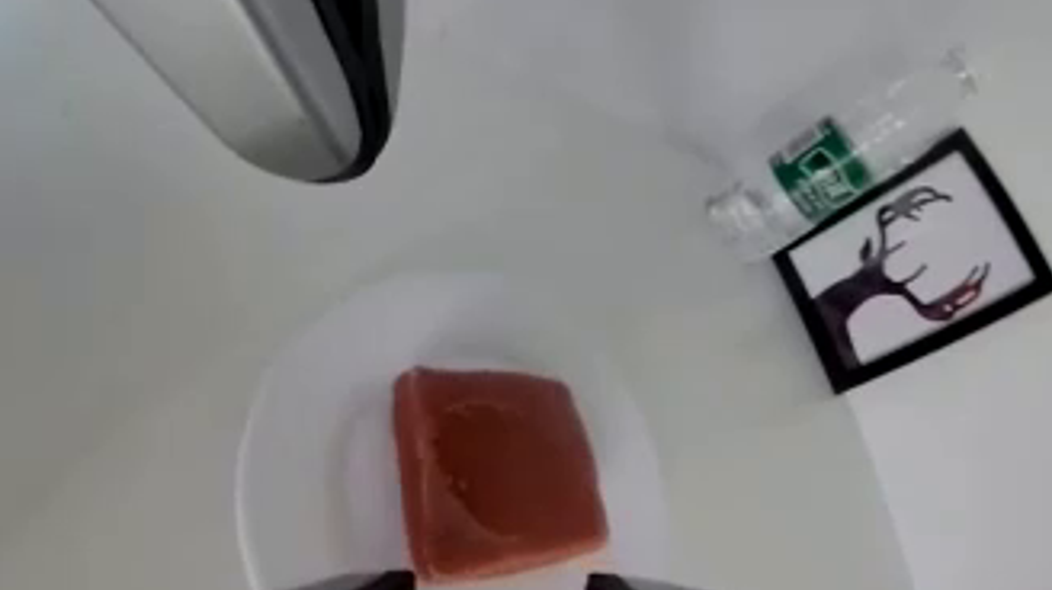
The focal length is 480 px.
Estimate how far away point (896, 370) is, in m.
0.353
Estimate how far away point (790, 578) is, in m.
0.229
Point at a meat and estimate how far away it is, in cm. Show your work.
Position in the image: (492, 450)
Edges: (487, 373), (512, 573)
Apparent size = √((512 − 487)² + (573 − 373)²) = 202 px
Real size ≈ 5.7 cm
Distance from the camera = focal length × real size / apparent size = 480 × 5.7 / 202 = 13.5 cm
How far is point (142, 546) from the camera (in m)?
0.094
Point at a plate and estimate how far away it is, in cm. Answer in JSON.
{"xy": [315, 488], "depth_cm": 12.1}
